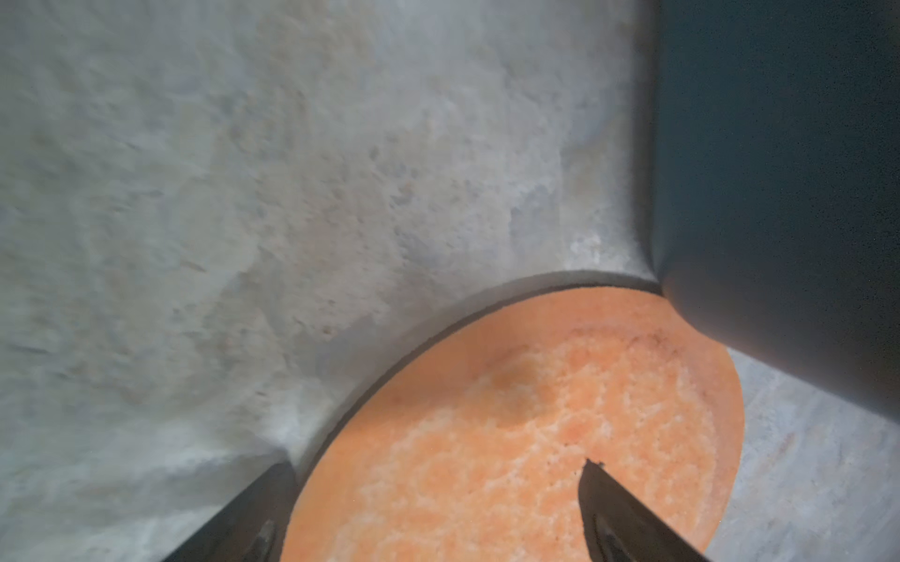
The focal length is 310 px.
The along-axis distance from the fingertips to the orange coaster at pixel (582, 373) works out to 0.024 meters.
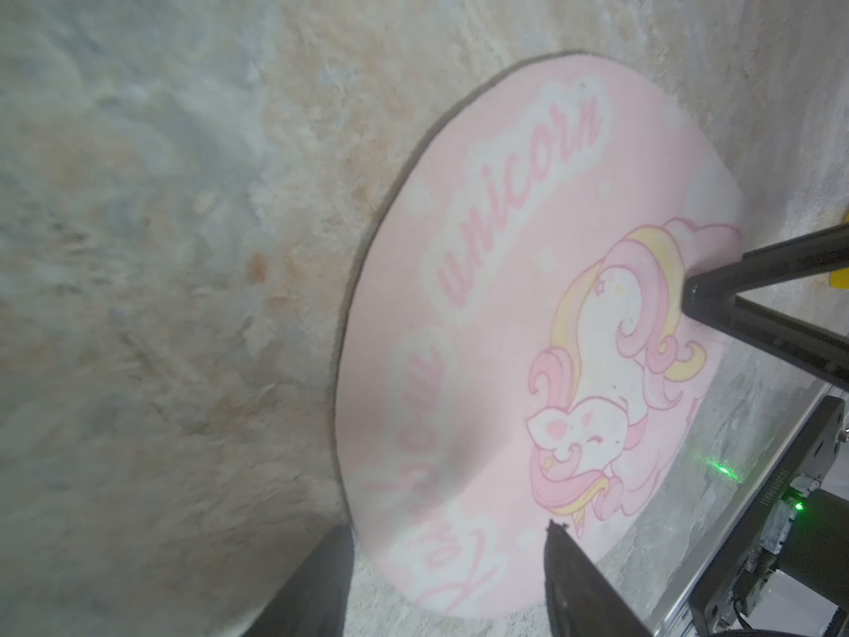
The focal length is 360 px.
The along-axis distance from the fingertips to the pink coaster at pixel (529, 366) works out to 0.032 meters.
